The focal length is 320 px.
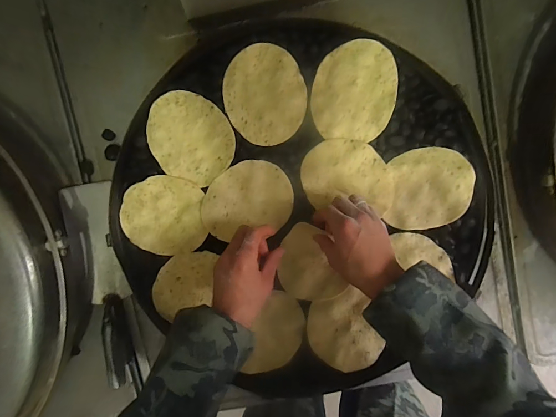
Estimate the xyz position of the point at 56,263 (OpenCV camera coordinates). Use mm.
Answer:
(-305, 76, 446)

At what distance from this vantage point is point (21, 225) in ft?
1.405

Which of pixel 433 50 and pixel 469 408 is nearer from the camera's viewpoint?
pixel 469 408

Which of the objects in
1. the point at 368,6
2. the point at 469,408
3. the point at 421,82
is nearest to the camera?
the point at 469,408

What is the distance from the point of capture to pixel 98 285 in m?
0.544

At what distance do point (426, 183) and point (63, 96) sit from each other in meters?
0.588

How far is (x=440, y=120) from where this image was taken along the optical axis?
463 mm

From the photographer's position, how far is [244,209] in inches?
19.28

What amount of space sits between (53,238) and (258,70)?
1.207 ft

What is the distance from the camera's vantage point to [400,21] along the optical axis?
19.76 inches

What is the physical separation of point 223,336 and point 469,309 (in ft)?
0.925

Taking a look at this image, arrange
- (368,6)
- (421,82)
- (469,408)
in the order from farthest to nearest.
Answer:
(368,6) > (421,82) > (469,408)

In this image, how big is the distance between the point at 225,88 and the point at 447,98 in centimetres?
31.6

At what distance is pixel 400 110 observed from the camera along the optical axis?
1.549 feet

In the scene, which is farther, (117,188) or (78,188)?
(78,188)

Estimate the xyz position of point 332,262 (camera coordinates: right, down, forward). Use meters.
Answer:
(0.070, 0.069, 0.412)

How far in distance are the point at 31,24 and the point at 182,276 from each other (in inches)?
18.14

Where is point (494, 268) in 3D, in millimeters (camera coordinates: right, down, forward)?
(357, 98, 532)

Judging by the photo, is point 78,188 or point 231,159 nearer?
point 231,159

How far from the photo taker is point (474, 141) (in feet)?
1.494

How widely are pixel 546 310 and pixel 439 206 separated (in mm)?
278

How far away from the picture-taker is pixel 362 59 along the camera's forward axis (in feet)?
1.481

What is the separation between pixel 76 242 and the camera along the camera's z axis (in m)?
0.530
